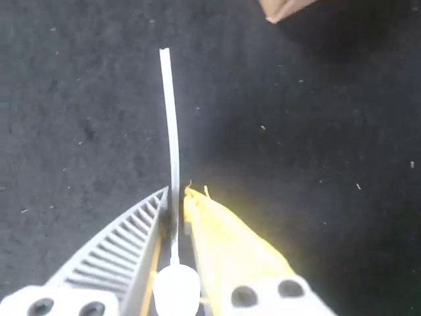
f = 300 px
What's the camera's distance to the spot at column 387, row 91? about 15.3 centimetres
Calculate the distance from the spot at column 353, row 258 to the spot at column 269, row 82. about 10.7 centimetres
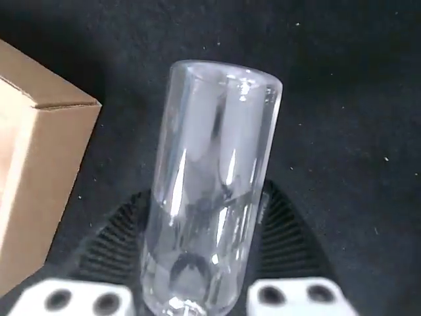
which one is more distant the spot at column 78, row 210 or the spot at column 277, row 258 the spot at column 78, row 210
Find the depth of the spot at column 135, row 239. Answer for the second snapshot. about 10.1 centimetres
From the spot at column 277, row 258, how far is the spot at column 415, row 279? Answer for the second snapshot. about 10.9 centimetres
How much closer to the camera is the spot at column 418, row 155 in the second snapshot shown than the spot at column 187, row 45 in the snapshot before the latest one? 2.1 centimetres
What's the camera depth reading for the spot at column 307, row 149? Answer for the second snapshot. about 15.5 centimetres
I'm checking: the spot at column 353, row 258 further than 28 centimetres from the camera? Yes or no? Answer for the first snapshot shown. no
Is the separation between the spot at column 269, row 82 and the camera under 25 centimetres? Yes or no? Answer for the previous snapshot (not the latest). yes
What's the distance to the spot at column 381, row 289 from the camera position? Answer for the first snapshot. about 16.6 centimetres
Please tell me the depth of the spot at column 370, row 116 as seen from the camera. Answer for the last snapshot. about 14.2 centimetres
